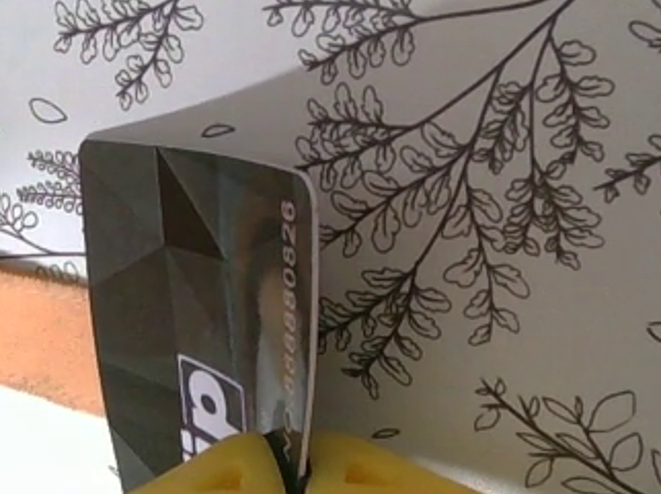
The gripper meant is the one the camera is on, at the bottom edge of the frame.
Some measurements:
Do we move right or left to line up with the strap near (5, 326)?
Left

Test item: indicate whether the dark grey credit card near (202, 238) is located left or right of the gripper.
Left

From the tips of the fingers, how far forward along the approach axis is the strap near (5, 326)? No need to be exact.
4 cm

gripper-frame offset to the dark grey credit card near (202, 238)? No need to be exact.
Left by 1 cm, up by 2 cm, forward by 2 cm

